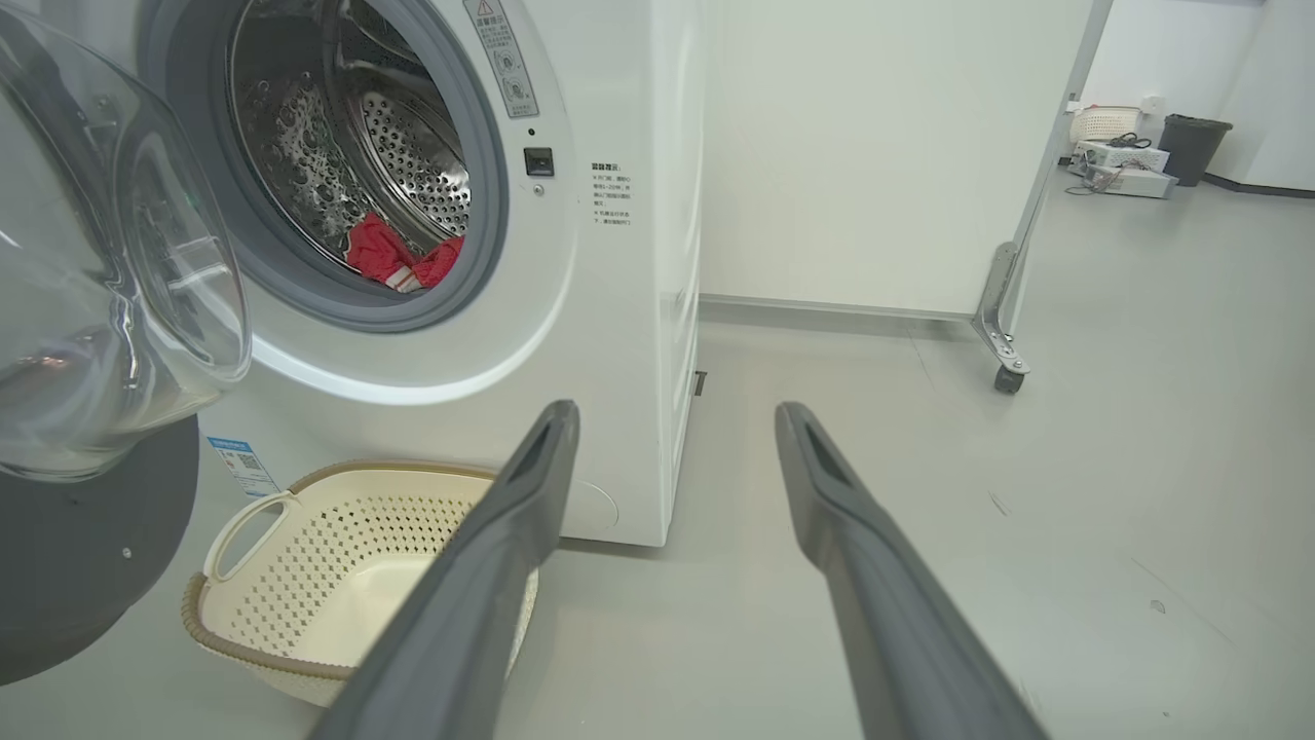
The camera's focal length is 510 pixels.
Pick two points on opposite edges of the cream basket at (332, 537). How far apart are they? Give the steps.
True size ≈ 21.5 cm
Edges: (241, 663), (389, 461)
Apparent size = √((389 − 241)² + (663 − 461)²) = 250 px
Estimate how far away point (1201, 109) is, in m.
2.22
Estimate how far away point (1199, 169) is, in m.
2.13
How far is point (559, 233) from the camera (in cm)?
39.5
